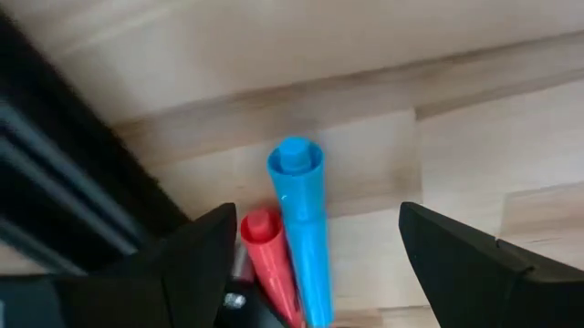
How far would the fingers have to move in a straight line to touch the blue marker at pixel x=301, y=227? Use a full sentence.
Right now, the blue marker at pixel x=301, y=227 is 0.8 cm from the gripper tips.
